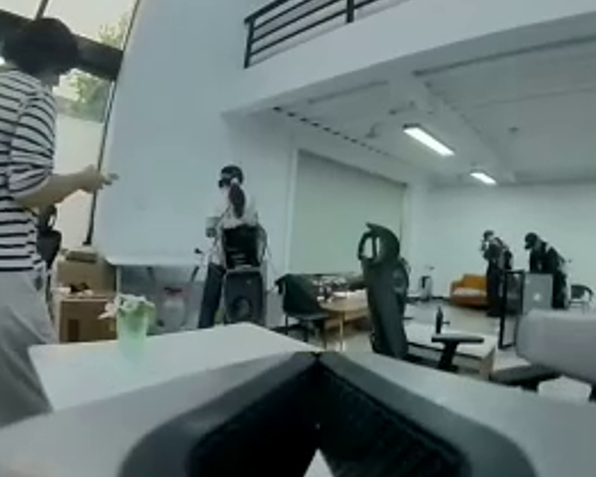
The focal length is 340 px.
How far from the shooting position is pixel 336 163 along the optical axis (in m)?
4.854

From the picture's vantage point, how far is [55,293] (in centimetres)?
225.4

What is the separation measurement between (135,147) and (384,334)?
2828mm

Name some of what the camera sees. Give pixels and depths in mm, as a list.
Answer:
- table (167, 364): 809 mm

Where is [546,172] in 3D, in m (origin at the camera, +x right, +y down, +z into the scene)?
(4.110, -0.959, 4.862)

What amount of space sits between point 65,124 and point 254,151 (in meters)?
2.023

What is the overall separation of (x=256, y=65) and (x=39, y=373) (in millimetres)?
3230

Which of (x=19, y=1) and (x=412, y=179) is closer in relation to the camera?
(x=19, y=1)

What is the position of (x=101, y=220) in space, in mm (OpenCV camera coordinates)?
(-1762, -119, 2875)

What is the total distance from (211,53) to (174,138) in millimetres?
1063

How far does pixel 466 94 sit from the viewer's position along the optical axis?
9.560 ft

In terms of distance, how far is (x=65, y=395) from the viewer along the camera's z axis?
56.4 cm

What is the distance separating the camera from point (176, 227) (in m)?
3.327

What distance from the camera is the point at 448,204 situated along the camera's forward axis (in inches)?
238.48

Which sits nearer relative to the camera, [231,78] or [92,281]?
[92,281]

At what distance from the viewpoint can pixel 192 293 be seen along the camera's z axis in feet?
10.360

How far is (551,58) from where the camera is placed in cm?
206.2

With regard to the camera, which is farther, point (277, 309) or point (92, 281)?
point (277, 309)
